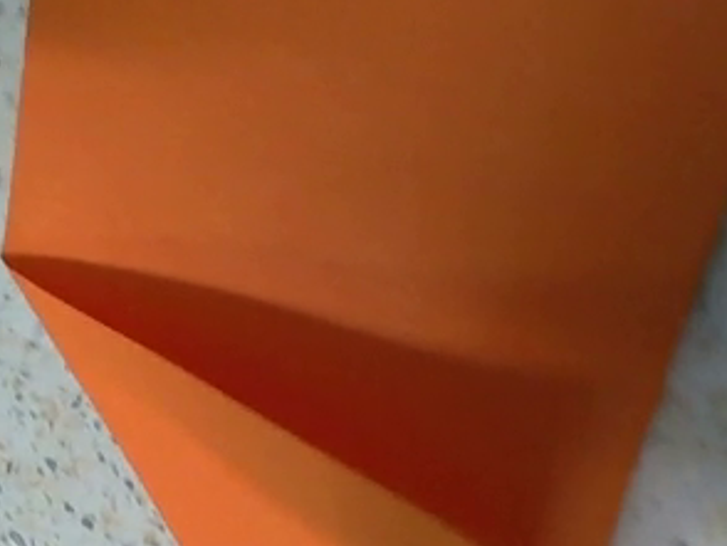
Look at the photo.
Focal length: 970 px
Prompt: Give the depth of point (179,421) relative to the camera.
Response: 15.4 cm

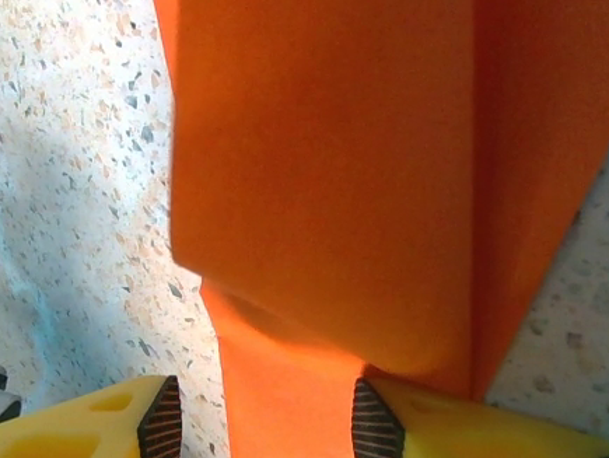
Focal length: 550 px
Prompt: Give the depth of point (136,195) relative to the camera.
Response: 11.6 cm

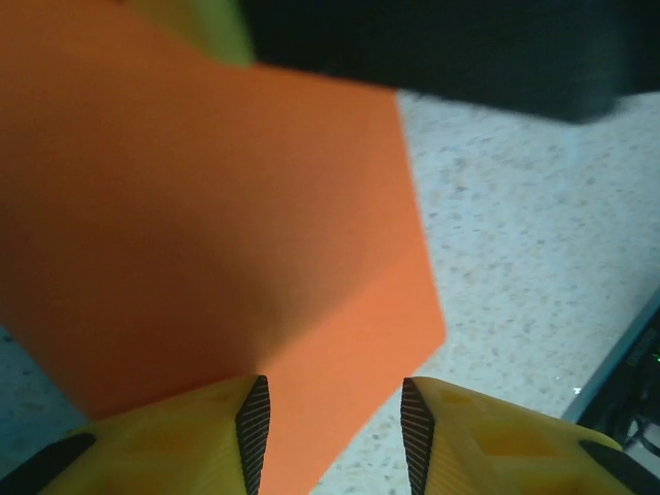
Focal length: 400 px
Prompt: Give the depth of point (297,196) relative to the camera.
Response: 9.4 cm

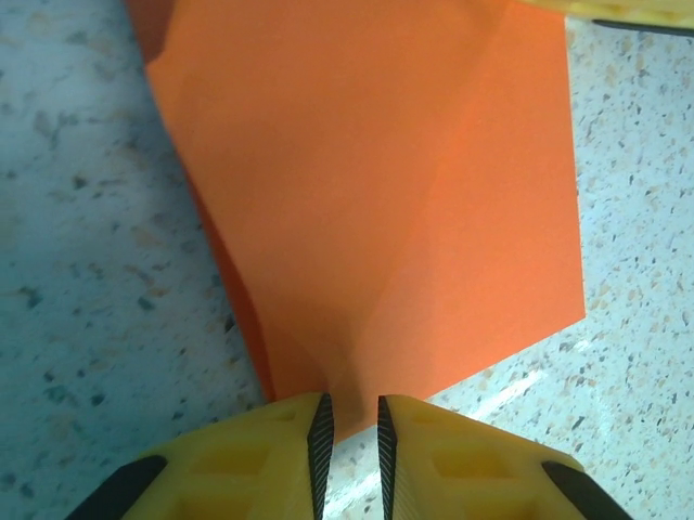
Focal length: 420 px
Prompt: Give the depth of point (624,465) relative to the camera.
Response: 14.5 cm

